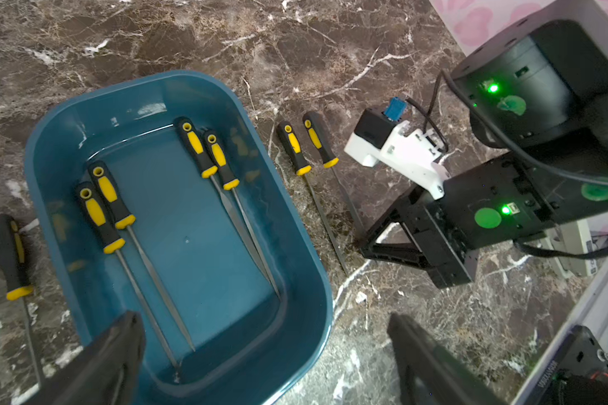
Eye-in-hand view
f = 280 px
1. Along the gripper's forward direction, how far do the fingertips have left to the teal storage box at pixel [54, 163], in centimeters? Digits only.
13.3
2. Which way is the teal storage box at pixel [54, 163], left or right of the gripper jaws?
left
